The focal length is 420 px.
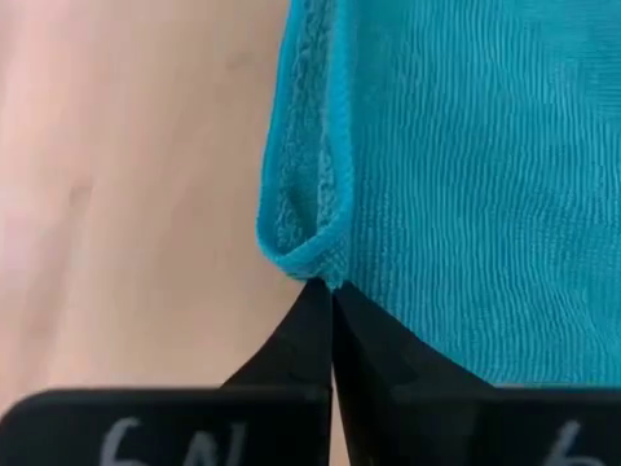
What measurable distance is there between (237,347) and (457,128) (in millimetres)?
99

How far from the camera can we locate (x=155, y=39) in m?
0.142

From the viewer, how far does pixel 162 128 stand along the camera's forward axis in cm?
14.1

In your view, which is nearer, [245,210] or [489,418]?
[489,418]

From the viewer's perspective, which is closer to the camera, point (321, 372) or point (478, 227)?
point (321, 372)

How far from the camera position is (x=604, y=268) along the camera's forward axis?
12.7cm

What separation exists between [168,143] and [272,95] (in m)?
0.039

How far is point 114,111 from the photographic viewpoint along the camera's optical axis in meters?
0.144

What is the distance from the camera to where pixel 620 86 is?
0.441ft

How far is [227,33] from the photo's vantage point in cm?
13.9

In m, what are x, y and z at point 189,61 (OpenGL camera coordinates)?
(-0.041, 0.058, -0.141)

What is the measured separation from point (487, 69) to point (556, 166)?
3.7 centimetres

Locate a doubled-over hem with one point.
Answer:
[307, 259]

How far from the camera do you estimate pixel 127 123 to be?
14.3cm

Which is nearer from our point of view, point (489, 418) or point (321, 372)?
point (489, 418)

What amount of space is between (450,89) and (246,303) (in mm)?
94

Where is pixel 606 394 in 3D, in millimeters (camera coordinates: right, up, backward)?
(24, -13, -35)

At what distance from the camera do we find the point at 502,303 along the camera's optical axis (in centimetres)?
12.6
